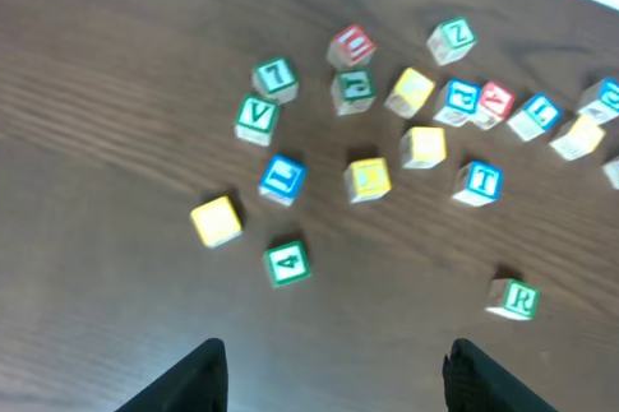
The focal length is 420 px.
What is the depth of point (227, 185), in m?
0.366
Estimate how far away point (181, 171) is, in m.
0.361
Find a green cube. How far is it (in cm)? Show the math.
Position in the image: (286, 259)
Edge pixels: (268, 270), (307, 257)
Span in the image = √((307 − 268)² + (270 − 257)²) = 41 px
Physical span ≈ 3.3 cm
Distance from the camera = focal length × physical span / span in the image = 420 × 3.3 / 41 = 33.8 cm
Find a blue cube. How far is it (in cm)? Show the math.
Position in the image: (283, 176)
Edge pixels: (273, 200), (290, 161)
Span in the image = √((290 − 273)² + (200 − 161)²) = 43 px
Physical span ≈ 3.6 cm
Distance from the camera = focal length × physical span / span in the image = 420 × 3.6 / 43 = 35.2 cm
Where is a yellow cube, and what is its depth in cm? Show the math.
Position in the image: (216, 220)
Edge pixels: (197, 231), (235, 212)
Span in the image = √((235 − 197)² + (231 − 212)²) = 42 px
Physical span ≈ 3.3 cm
Distance from the camera = focal length × physical span / span in the image = 420 × 3.3 / 42 = 33.0 cm
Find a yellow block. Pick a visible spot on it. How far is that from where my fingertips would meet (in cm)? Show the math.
Where the fingertips would meet: pixel (329, 362), depth ≈ 9.5 cm
Yellow block: pixel (414, 87), depth ≈ 38.0 cm
Ahead = object depth − fingertip depth = 38.0 − 9.5 = 28.5 cm
Right of the fingertips ≈ 7.5 cm
Down from the fingertips ≈ -15.2 cm
Distance = √(ahead² + right² + down²) = √(28.5² + 7.5² + (-15.2)²) = 33.2 cm
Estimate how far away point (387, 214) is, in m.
0.387
